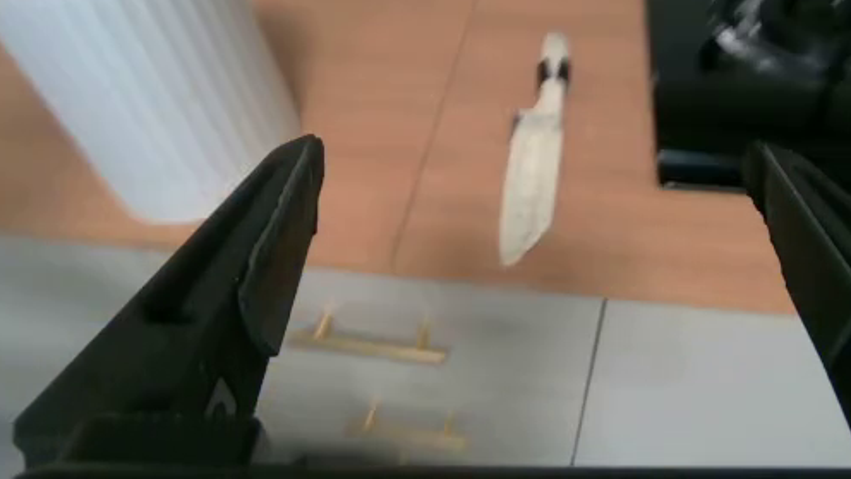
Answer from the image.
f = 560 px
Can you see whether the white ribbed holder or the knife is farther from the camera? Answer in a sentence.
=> Comparing the white ribbed holder with the knife, the object at greater depth is the knife.
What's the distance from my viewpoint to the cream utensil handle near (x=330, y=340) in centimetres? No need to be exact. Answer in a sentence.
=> As far as I can tell, the cream utensil handle near (x=330, y=340) is 58cm from the camera.
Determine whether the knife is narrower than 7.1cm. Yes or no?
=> yes
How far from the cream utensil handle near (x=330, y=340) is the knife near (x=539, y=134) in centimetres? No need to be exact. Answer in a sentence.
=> As the crow flies, the knife near (x=539, y=134) to the cream utensil handle near (x=330, y=340) is 31cm.
